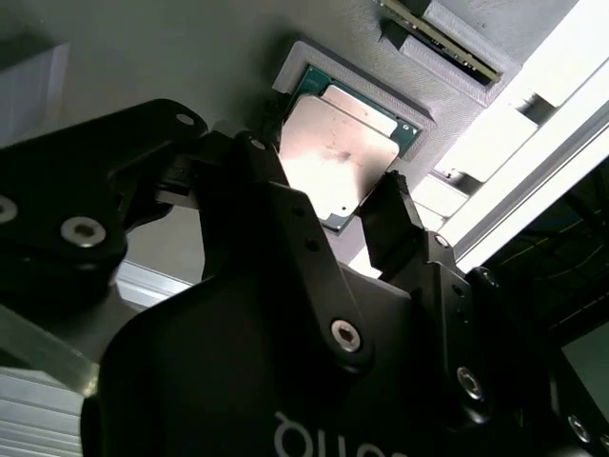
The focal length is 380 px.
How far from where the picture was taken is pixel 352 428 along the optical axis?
0.06 meters

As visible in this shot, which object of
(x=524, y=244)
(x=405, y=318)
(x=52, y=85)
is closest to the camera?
(x=405, y=318)

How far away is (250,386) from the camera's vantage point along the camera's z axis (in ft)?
0.21

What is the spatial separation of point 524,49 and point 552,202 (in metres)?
0.08

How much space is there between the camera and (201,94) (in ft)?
0.45

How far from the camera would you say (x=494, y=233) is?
0.611 ft

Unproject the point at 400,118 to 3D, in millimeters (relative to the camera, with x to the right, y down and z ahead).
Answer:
(34, -38, 131)

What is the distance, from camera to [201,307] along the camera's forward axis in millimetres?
71

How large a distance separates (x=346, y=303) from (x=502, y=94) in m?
0.12

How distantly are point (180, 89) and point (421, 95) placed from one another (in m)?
0.09

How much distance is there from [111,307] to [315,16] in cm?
10.5

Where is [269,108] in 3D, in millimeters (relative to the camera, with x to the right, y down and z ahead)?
(-12, -43, 137)

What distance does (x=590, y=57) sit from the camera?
0.14 m

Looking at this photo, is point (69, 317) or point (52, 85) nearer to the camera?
point (69, 317)

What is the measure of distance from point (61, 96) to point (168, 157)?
2.81 inches

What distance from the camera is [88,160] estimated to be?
3.10 inches

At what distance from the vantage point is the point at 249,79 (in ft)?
0.44

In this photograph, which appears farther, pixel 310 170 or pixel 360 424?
pixel 310 170

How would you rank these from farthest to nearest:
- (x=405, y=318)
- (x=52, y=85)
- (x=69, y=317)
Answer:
(x=52, y=85) > (x=405, y=318) > (x=69, y=317)

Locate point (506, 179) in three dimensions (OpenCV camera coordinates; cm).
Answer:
(9.2, -2.1, 16.9)

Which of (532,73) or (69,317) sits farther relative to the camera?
(532,73)

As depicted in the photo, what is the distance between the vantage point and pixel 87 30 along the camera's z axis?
12.3cm

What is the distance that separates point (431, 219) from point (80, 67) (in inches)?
6.24
